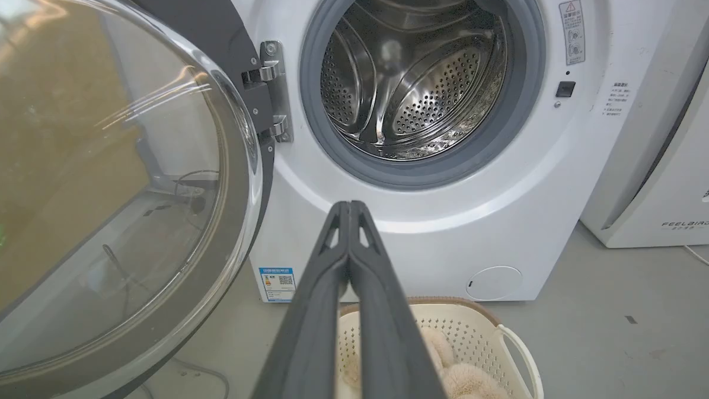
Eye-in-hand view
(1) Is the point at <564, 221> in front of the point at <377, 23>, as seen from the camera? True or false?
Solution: True
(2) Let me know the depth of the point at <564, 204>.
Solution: 48.4 cm
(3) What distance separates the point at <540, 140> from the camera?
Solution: 44.1 cm
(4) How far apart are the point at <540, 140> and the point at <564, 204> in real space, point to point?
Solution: 12.9 cm
